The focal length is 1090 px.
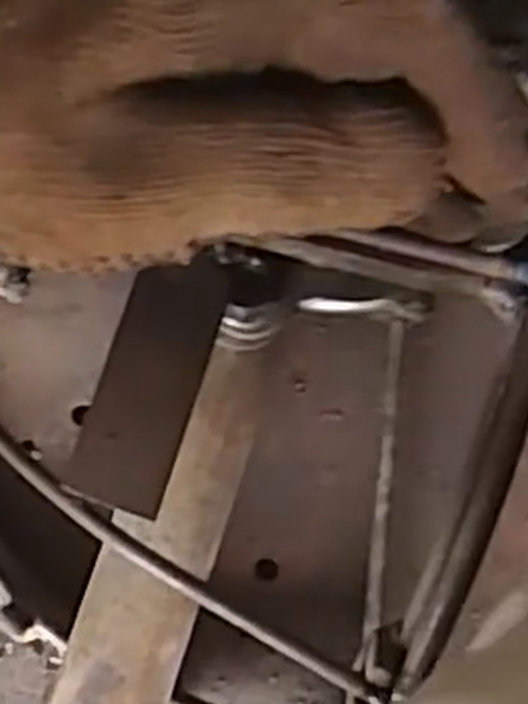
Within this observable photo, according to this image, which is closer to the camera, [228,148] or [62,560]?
[228,148]

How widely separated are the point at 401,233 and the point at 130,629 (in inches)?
5.31

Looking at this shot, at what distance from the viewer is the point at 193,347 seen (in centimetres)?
27.1

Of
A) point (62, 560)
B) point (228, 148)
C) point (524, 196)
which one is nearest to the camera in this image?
point (228, 148)

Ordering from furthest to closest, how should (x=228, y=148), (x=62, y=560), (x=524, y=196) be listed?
(x=62, y=560), (x=524, y=196), (x=228, y=148)

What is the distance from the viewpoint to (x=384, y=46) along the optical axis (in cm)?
22.2

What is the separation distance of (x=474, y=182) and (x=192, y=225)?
0.212 feet

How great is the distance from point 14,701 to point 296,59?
8.78 inches

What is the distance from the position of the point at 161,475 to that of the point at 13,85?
98mm

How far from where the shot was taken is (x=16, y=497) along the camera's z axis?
1.163 feet

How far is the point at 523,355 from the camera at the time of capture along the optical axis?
0.251 metres

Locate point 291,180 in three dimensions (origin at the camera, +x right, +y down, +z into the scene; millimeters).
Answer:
(5, -34, 216)

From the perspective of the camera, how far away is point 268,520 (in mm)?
359

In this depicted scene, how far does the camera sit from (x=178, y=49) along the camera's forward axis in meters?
0.218

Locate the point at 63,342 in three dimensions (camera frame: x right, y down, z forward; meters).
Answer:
(-0.068, -0.003, 0.372)

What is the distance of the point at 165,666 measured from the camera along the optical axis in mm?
305

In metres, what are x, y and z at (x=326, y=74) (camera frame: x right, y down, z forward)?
(0.013, -0.057, 0.225)

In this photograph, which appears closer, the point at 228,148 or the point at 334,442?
the point at 228,148

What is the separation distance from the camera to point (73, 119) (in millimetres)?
216

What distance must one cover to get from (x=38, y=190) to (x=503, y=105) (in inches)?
3.87

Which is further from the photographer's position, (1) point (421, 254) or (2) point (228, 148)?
(1) point (421, 254)

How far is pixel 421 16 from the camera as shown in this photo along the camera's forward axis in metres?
0.220

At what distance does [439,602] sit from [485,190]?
9.6 cm
